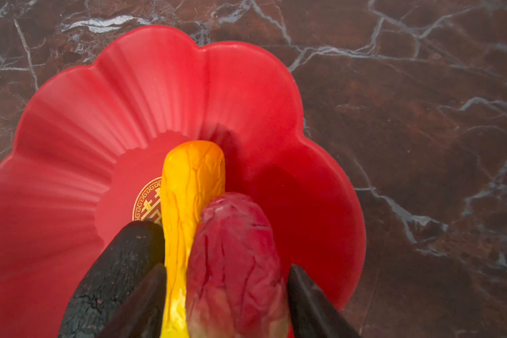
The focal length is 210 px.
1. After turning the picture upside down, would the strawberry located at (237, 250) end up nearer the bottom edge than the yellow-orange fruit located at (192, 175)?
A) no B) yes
A
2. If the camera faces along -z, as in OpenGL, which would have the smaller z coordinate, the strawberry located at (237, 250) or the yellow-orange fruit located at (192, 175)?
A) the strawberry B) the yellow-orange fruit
B
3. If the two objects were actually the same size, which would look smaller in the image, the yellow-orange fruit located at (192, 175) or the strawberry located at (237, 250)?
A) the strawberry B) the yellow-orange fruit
B
